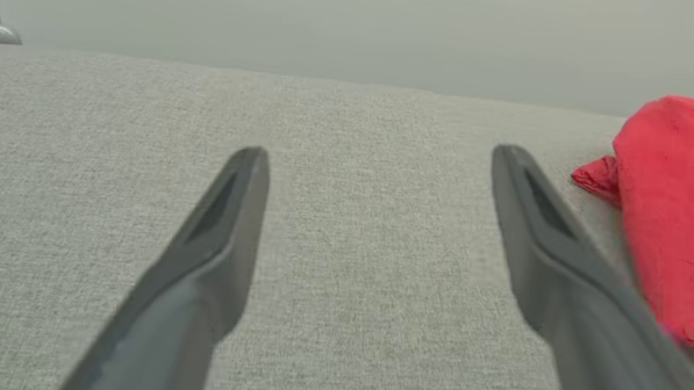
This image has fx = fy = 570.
Tell me how far into the scene the surface at column 273, row 317 sits, measured from the camera. Measure in centimetres. Reply in plain English.
About 25.1 cm.
Of the two, the surface at column 500, row 128 and the surface at column 41, row 349, which one is farther back? Reply in plain English.
I think the surface at column 500, row 128.
What is the direct line distance between the surface at column 23, row 387 and the surface at column 512, row 89? Measure in centimetres. Reply in plain English.
61.4 cm or so.
The surface at column 512, row 89 is how far from the camera? Measure in centimetres. Reply in plain English.
I'd say 69.6 cm.
Which is further off, the surface at column 23, row 387 or the surface at column 616, row 324? Reply in plain English.
The surface at column 23, row 387.
